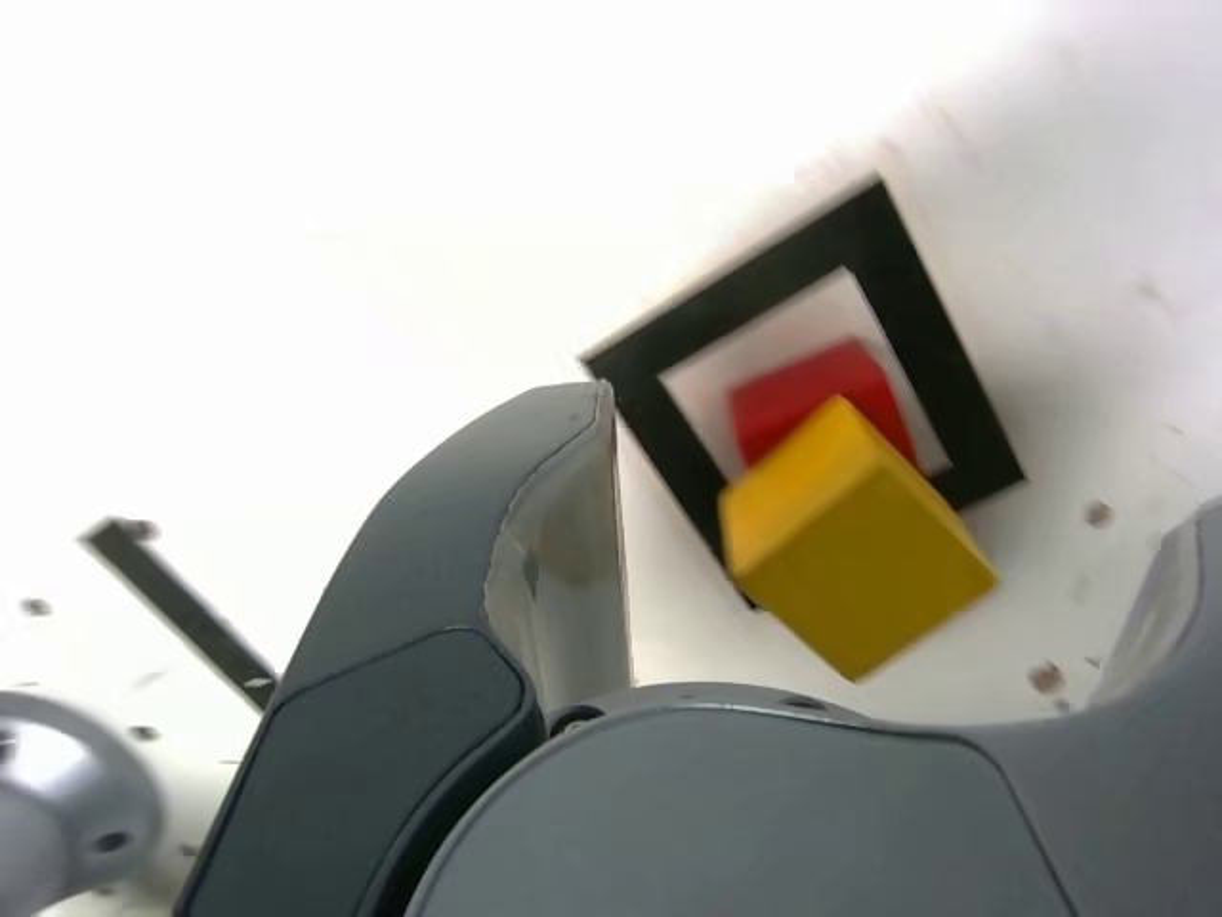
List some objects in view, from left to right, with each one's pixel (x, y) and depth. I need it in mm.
- red cube: [764, 409], 202 mm
- yellow cube: [835, 533], 159 mm
- black square frame: [863, 234], 204 mm

